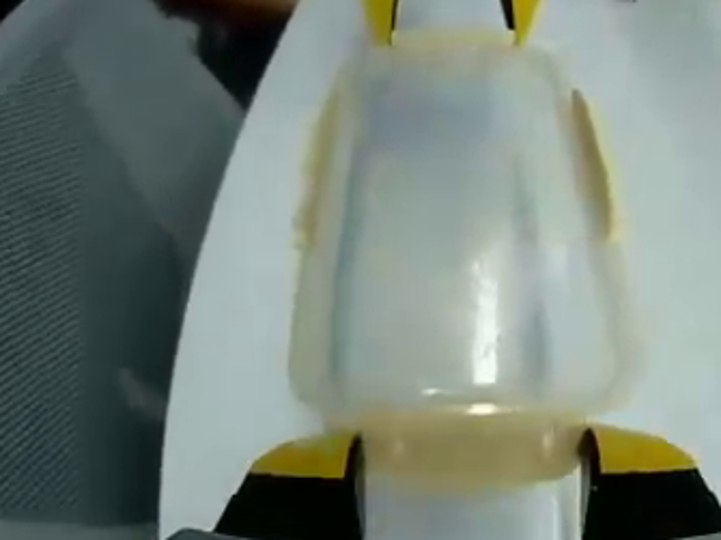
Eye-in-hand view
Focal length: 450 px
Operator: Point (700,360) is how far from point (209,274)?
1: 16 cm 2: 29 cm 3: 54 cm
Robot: 2
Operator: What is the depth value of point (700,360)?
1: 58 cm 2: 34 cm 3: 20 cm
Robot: 3
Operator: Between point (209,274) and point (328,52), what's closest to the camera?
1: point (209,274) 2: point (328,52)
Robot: 1
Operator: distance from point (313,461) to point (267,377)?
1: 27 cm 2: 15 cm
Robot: 2
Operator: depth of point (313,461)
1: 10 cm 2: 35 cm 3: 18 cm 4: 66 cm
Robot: 1
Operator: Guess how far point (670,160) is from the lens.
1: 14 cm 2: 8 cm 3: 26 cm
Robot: 3
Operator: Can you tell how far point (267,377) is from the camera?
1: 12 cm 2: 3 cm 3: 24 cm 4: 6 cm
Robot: 3
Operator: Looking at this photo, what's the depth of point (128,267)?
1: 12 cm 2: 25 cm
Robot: 2
